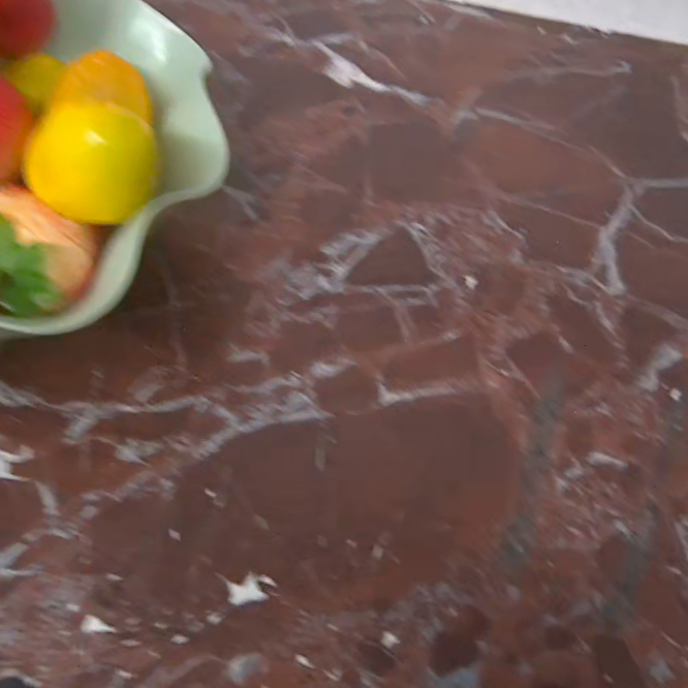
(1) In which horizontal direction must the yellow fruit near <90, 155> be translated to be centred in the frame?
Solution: right
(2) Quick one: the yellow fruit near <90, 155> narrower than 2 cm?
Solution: No.
